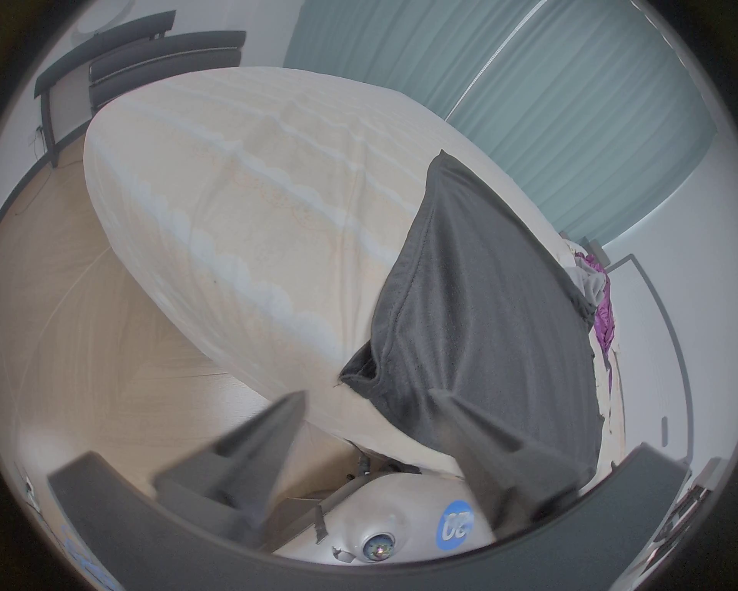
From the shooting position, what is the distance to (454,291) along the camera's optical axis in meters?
0.150

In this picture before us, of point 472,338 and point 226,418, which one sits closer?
point 472,338

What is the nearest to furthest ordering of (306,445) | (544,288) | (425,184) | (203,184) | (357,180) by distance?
(203,184) → (357,180) → (425,184) → (544,288) → (306,445)

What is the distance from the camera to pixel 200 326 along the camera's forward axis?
146 millimetres

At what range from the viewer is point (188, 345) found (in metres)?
0.364

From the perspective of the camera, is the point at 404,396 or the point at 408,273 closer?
the point at 404,396

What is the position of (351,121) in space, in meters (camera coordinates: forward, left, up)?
(0.243, 0.027, 0.265)

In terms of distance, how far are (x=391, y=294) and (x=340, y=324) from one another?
0.127 feet

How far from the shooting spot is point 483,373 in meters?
0.128

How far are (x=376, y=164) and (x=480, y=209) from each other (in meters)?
0.174

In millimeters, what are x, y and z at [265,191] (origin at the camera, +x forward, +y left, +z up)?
(121, 73, 74)

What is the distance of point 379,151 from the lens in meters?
0.224

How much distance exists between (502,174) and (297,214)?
1154 mm

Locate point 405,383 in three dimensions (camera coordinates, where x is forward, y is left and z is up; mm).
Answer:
(107, -21, -50)

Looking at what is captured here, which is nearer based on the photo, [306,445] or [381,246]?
[381,246]

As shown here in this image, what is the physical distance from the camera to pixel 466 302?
0.150 metres

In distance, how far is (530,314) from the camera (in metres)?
0.200

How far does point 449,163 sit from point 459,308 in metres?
0.305

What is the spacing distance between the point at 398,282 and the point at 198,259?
128mm

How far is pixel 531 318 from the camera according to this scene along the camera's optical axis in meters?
0.197

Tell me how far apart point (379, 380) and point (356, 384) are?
13 millimetres

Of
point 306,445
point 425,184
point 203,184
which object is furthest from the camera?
point 306,445

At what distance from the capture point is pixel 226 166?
0.114m
